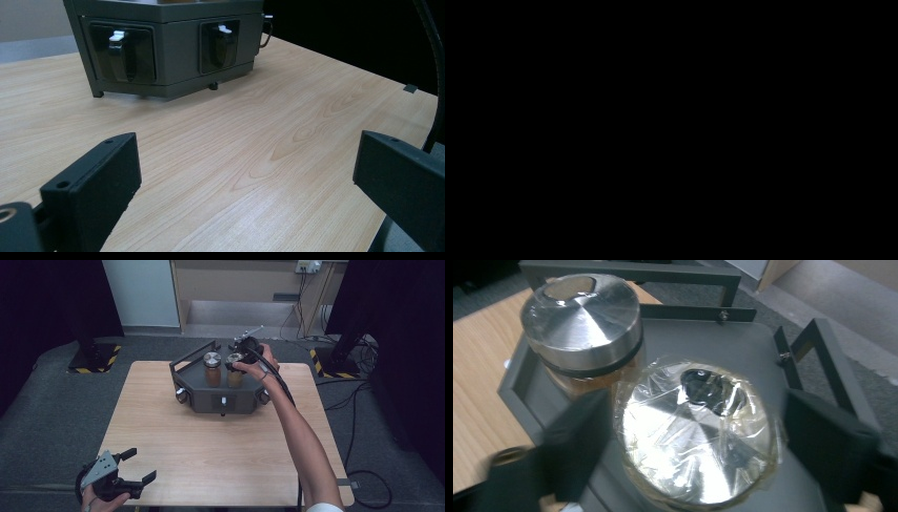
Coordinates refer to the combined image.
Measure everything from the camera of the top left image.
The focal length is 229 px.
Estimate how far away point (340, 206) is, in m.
0.236
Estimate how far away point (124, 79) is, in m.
0.300
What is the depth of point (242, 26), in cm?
37.8
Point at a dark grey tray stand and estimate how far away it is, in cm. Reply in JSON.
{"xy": [173, 48], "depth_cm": 31.2}
